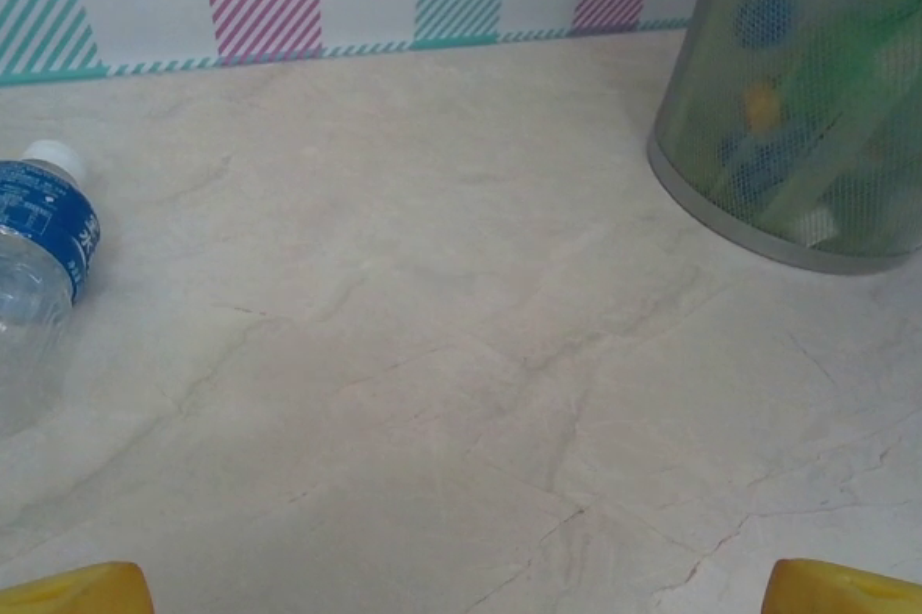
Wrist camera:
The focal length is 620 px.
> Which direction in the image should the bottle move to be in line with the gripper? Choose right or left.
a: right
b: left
a
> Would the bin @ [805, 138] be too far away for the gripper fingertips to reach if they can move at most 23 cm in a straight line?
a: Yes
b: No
a
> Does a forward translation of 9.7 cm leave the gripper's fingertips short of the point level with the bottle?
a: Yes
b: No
a
